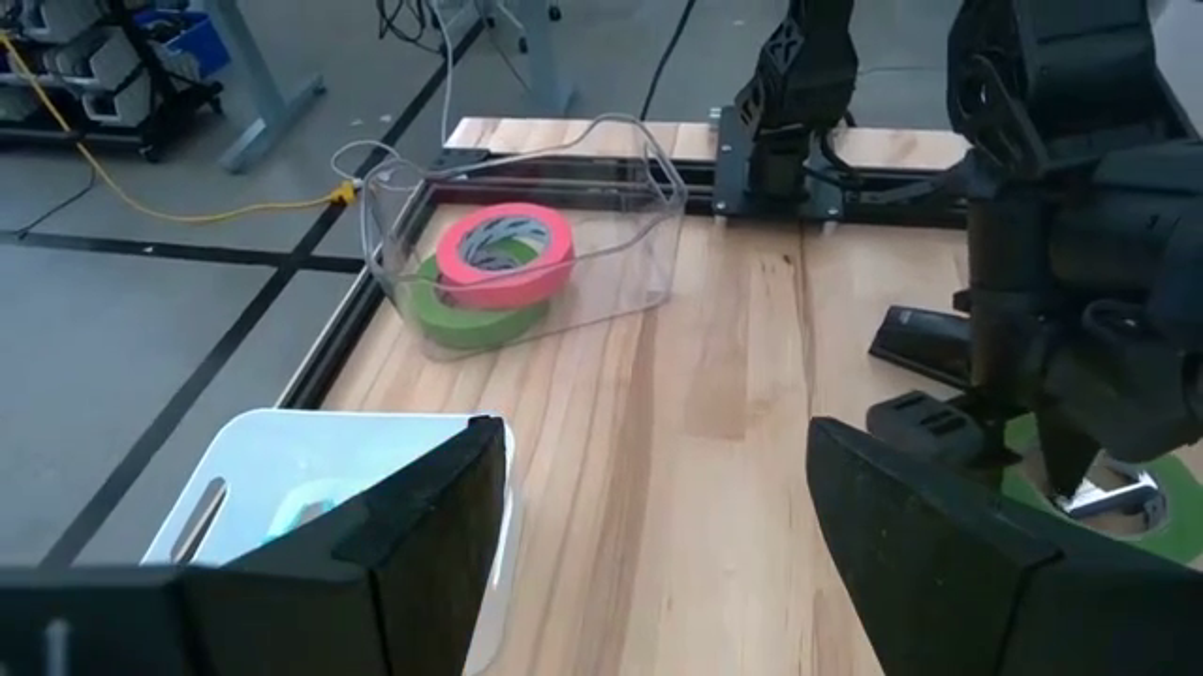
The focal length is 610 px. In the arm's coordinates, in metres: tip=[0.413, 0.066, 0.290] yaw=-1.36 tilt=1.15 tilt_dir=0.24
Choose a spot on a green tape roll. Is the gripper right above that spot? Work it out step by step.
Green tape roll: pixel (1109, 492)
Where the gripper would land: below the image
Error right in the image ≈ 0.288 m
Error up in the image ≈ 0.144 m
Image right, in the arm's axes = (cos(yaw), sin(yaw)) = (cos(-1.36), sin(-1.36)) = (0.209, -0.978)
Image up, in the arm's axes = (-sin(yaw), cos(yaw)) = (0.978, 0.209)
Move = error right × image right + error up × image up = 0.288 × (0.209, -0.978) + 0.144 × (0.978, 0.209) = (0.201, -0.252) m
Target = tip + move = (0.413, 0.066) + (0.201, -0.252) = (0.614, -0.186) m
Distance to move = √(0.201² + (-0.252)²) = 0.322 m
Lined up (within 0.02 m)? 0.322 ≥ 0.02, so no
